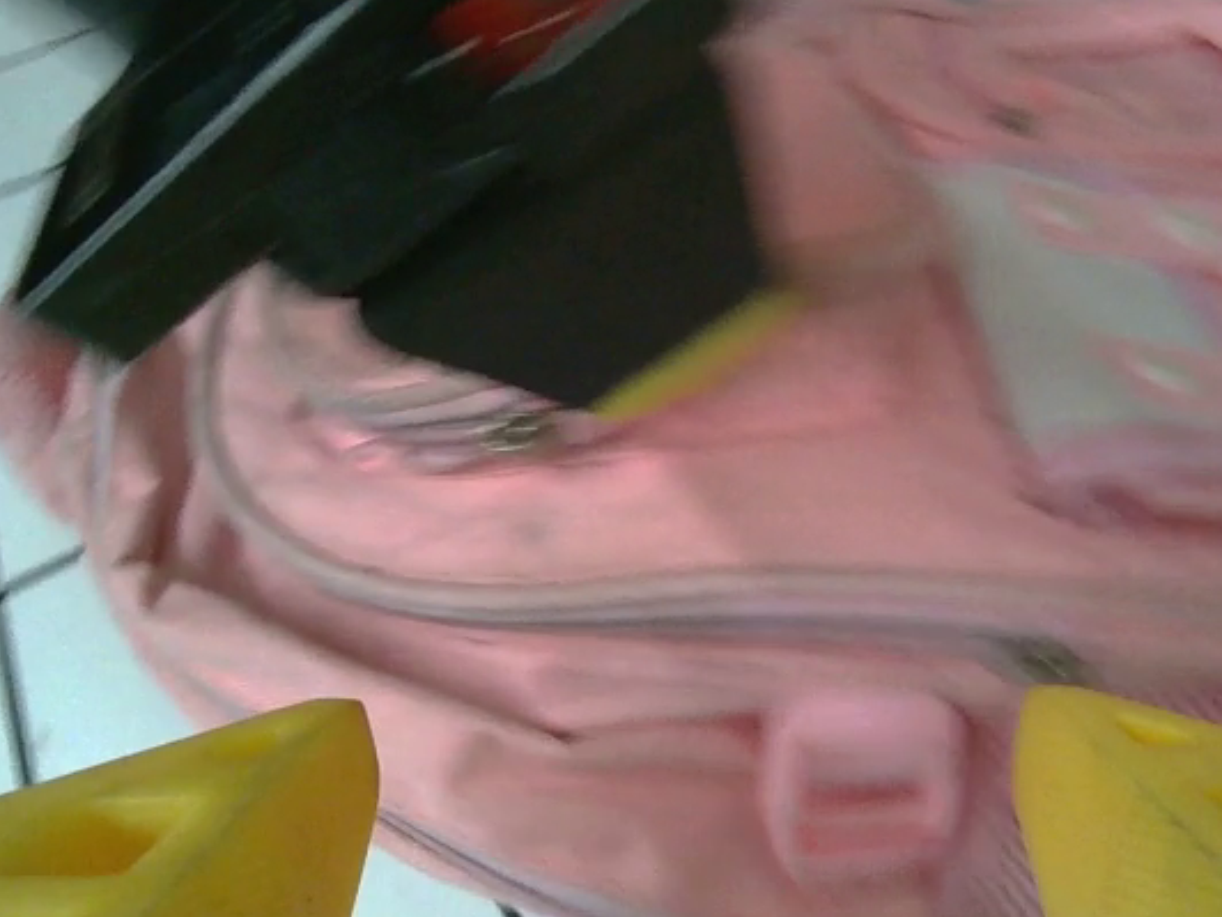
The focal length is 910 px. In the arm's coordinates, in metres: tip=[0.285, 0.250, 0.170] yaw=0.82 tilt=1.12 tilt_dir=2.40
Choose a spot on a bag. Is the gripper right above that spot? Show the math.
Bag: pixel (694, 663)
Going straight down, the gripper lands at: (699, 892)
Offset right in the picture ≈ 0.000 m
Offset up in the picture ≈ 0.035 m
Picture right, in the arm's axes = (cos(yaw), sin(yaw)) = (cos(0.82), sin(0.82)) = (0.682, 0.731)
Picture up, in the arm's axes = (-sin(yaw), cos(yaw)) = (-0.731, 0.682)
Move = offset right · picture right + offset up · picture up = 0.000 · (0.682, 0.731) + 0.035 · (-0.731, 0.682) = (-0.026, 0.024) m
New position = tip + move = (0.285, 0.250) + (-0.026, 0.024) = (0.259, 0.274) m
Distance to move = √((-0.026)² + 0.024²) = 0.035 m
Lined up (within 0.02 m)? 0.035 ≥ 0.02, so no
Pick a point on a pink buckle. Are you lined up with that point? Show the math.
Pink buckle: pixel (862, 771)
Going straight down, the gripper lands at: (699, 892)
Offset right in the picture ≈ 0.030 m
Offset up in the picture ≈ 0.017 m
Picture right, in the arm's axes = (cos(yaw), sin(yaw)) = (cos(0.82), sin(0.82)) = (0.682, 0.731)
Picture up, in the arm's axes = (-sin(yaw), cos(yaw)) = (-0.731, 0.682)
Move = offset right · picture right + offset up · picture up = 0.030 · (0.682, 0.731) + 0.017 · (-0.731, 0.682) = (0.008, 0.034) m
New position = tip + move = (0.285, 0.250) + (0.008, 0.034) = (0.293, 0.284) m
Distance to move = √(0.008² + 0.034²) = 0.035 m
Lined up (within 0.02 m)? 0.035 ≥ 0.02, so no
